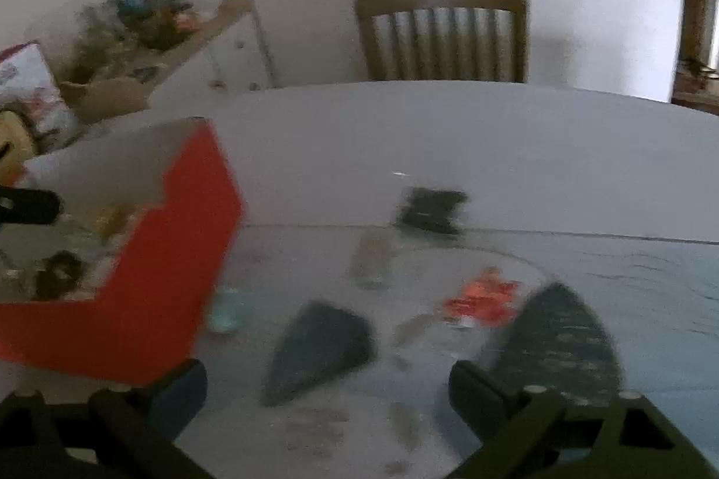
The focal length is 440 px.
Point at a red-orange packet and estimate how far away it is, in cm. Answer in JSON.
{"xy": [483, 301], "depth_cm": 28.5}
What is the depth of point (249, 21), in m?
1.09
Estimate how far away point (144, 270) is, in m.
0.27
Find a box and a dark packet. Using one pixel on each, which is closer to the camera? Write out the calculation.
Box: at (152, 298), depth ≈ 27.6 cm
Dark packet: at (430, 208), depth ≈ 35.3 cm
Depths: 27.6 < 35.3
Closer to the camera: box
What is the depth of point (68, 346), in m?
0.27
